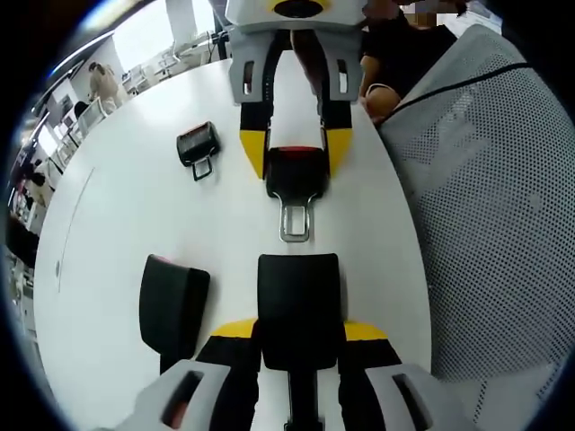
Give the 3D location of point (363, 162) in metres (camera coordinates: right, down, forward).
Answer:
(0.070, -0.070, 0.182)

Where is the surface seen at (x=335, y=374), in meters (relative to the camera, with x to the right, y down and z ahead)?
(0.028, 0.106, 0.107)

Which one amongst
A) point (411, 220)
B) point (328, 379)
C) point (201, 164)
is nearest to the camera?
point (328, 379)

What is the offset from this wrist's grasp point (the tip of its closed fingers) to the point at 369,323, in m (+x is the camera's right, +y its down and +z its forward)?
(0.051, 0.012, 0.006)

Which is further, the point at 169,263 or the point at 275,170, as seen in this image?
the point at 275,170

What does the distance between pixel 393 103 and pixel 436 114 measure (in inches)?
17.15

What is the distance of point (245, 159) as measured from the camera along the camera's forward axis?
0.604ft

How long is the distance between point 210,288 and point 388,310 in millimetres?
139

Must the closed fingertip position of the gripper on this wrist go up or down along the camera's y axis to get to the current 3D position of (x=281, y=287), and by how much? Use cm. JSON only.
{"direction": "up", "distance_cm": 2.5}

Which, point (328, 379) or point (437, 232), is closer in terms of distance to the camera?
point (328, 379)

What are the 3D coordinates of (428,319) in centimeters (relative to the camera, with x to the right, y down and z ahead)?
(11.2, 7.7, 12.0)

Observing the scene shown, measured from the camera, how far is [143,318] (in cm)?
9.7

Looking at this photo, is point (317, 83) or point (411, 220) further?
point (411, 220)

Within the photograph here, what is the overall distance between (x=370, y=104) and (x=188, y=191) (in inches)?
22.15

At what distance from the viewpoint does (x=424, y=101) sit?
132mm

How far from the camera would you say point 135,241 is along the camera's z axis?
0.148 m

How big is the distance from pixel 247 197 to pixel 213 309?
0.099 meters

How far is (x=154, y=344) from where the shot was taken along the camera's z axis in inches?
3.62

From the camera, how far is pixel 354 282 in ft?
0.443

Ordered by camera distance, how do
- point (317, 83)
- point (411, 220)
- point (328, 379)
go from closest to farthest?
point (328, 379) → point (317, 83) → point (411, 220)

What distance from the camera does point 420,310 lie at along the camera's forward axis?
12.3 cm

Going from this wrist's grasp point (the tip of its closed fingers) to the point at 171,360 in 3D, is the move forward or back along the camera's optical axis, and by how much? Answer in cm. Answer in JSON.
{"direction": "back", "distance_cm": 2.4}

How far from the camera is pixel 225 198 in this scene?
16.5 cm

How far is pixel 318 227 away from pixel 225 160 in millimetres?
122

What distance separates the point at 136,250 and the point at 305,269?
17.3 centimetres

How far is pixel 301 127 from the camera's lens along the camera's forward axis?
0.204 metres

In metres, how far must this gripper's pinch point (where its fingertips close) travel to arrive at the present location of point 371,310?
0.054
